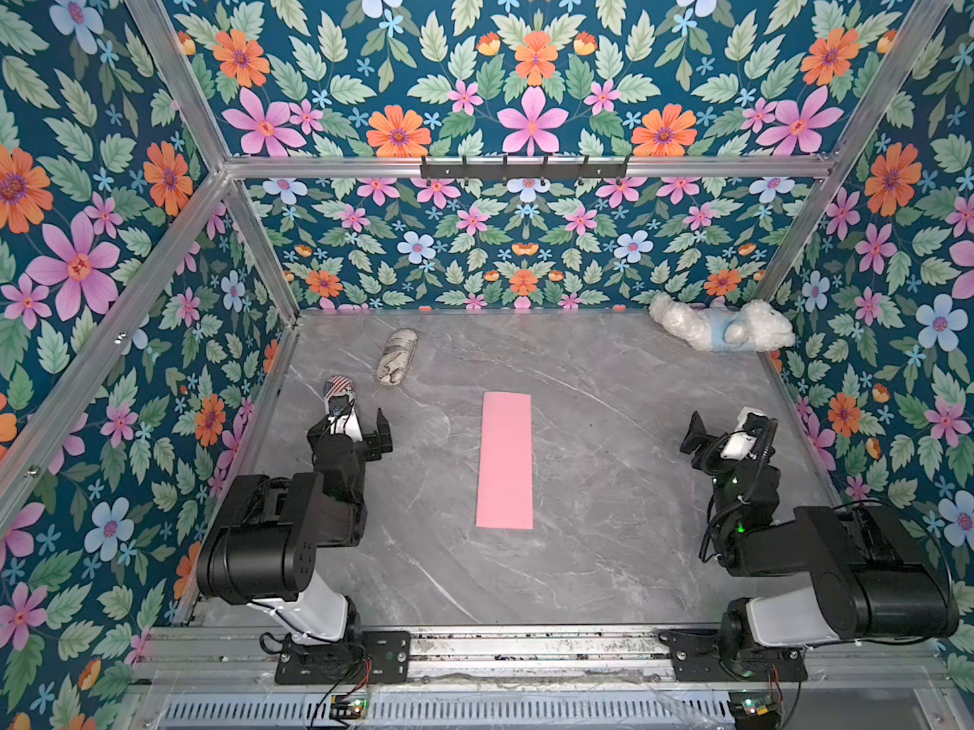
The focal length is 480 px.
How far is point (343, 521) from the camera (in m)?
0.678
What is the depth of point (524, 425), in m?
1.022
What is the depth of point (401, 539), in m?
0.878
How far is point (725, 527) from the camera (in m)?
0.715
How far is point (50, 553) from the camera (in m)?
0.618
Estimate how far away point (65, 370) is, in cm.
62.4
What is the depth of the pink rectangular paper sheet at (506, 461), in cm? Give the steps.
Endpoints: (479, 461), (532, 461)
Physical size ≈ 10.8 cm
Size in pixels = 532 − 479 = 53 px
Distance from the camera = focal length × physical size ÷ size in pixels = 480 × 10.8 ÷ 53 = 97.8 cm
